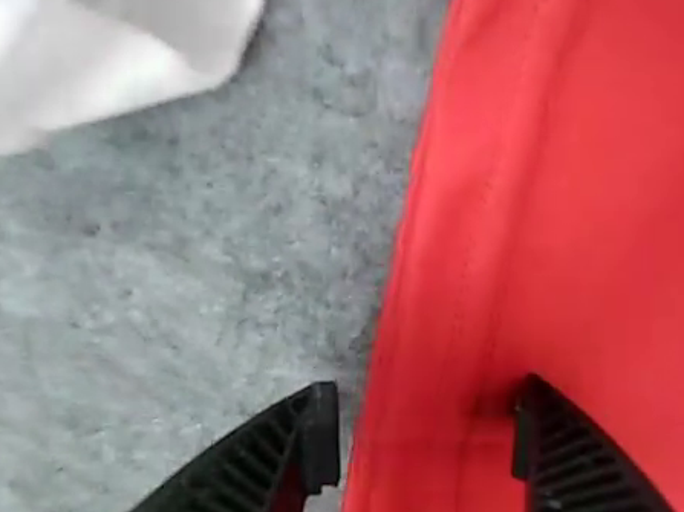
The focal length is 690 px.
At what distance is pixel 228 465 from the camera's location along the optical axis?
0.336 feet

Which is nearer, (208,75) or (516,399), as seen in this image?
(208,75)

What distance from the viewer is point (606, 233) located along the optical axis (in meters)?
0.118

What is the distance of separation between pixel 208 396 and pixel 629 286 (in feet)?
0.259

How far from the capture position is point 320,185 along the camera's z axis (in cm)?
11.8

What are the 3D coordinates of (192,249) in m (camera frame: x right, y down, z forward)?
(-0.026, -0.001, 0.123)

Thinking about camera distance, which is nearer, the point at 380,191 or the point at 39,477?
the point at 380,191

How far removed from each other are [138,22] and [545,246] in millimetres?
72

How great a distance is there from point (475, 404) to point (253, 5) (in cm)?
7.7

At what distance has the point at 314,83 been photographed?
114 millimetres

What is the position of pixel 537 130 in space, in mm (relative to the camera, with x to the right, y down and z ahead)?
(31, -20, 112)

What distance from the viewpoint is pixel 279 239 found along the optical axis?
0.121 m

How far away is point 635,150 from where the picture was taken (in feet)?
0.373

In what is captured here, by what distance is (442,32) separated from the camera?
111mm

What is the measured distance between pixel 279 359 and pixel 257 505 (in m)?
0.035

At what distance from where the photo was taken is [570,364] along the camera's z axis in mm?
121

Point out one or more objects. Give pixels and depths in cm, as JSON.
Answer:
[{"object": "red shirt", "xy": [660, 158], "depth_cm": 11.4}, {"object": "grey table cover", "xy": [126, 312], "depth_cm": 12.7}]
